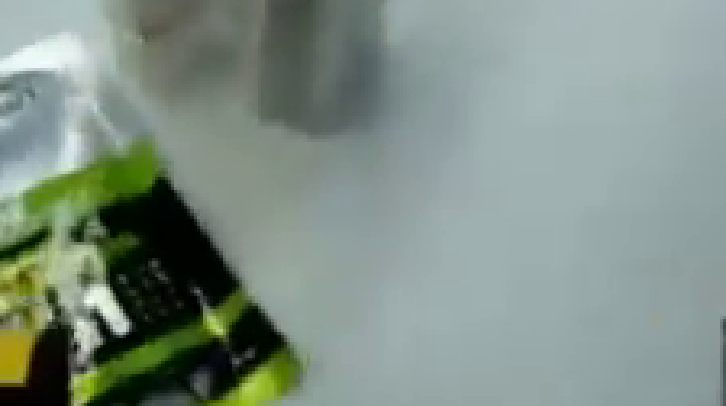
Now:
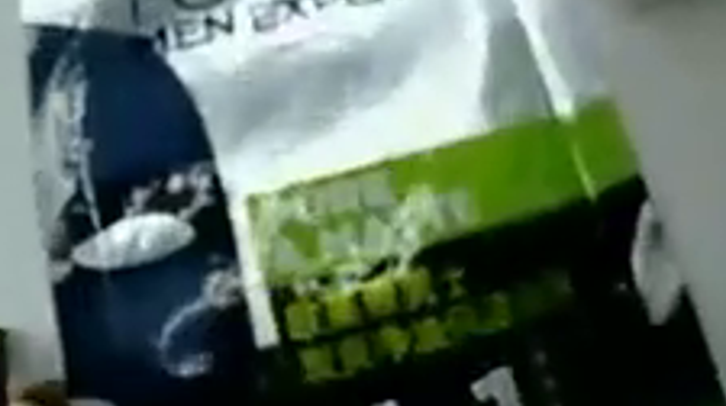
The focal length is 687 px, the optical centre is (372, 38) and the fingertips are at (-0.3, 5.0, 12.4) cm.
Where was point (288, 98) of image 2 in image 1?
out of view
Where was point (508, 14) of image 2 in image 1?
[84, 106]
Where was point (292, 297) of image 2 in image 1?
out of view
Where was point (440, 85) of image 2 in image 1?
[49, 150]
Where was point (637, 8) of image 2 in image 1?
[175, 93]
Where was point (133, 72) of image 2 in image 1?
out of view
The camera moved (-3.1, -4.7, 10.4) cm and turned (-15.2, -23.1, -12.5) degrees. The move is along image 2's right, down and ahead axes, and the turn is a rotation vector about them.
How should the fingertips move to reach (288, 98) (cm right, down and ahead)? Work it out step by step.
Same point in image 1: out of view, so can't triangulate
Depth by eye ≈ 13.5 cm
Right of the camera = (x - centre x) · depth / focal length = (288 - 372) · 13.5 / 687 = -1.7 cm
Down from the camera = (y - centre y) · depth / focal length = (98 - 38) · 13.5 / 687 = 1.2 cm
Offset = (right, down, depth) - fingertips = (-1.7, 1.2, 13.5) - (-0.3, 5.0, 12.4) = (-1.4, -3.8, 1.1) cm
Between the fingers? no
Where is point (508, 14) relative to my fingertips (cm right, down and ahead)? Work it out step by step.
Same point in image 1: (84, 106)
Lens distortion: too large to triangulate
Depth by eye ≈ 14.6 cm
Right of the camera = (x - centre x) · depth / focal length = (508 - 372) · 14.6 / 687 = 2.9 cm
Down from the camera = (y - centre y) · depth / focal length = (14 - 38) · 14.6 / 687 = -0.5 cm
Offset = (right, down, depth) - fingertips = (2.9, -0.5, 14.6) - (-0.3, 5.0, 12.4) = (3.2, -5.5, 2.2) cm
Between the fingers? no
